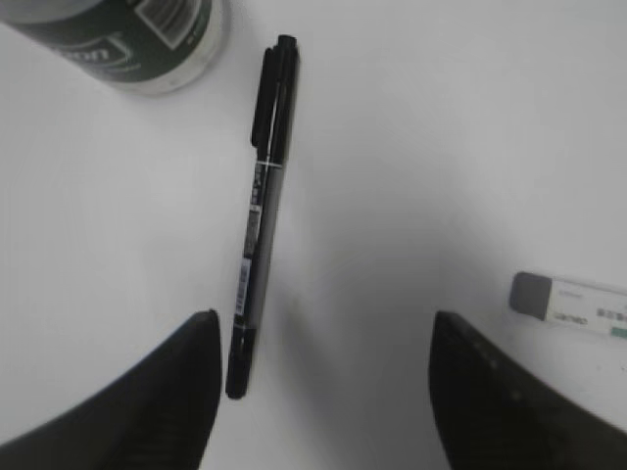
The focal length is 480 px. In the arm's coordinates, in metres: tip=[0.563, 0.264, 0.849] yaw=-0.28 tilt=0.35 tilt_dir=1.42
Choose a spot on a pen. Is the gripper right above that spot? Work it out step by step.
Pen: pixel (260, 211)
Where the gripper would land: (329, 304)
Gap right in the picture ≈ -0.026 m
Gap up in the picture ≈ 0.036 m
Picture right, in the arm's axes = (cos(yaw), sin(yaw)) = (cos(-0.28), sin(-0.28)) = (0.961, -0.276)
Picture up, in the arm's axes = (-sin(yaw), cos(yaw)) = (0.276, 0.961)
Move = gap right × picture right + gap up × picture up = -0.026 × (0.961, -0.276) + 0.036 × (0.276, 0.961) = (-0.015, 0.042) m
Target = tip + move = (0.563, 0.264) + (-0.015, 0.042) = (0.548, 0.306) m
Length of the move = √((-0.015)² + 0.042²) = 0.045 m
Lined up (within 0.02 m)? 0.045 ≥ 0.02, so no
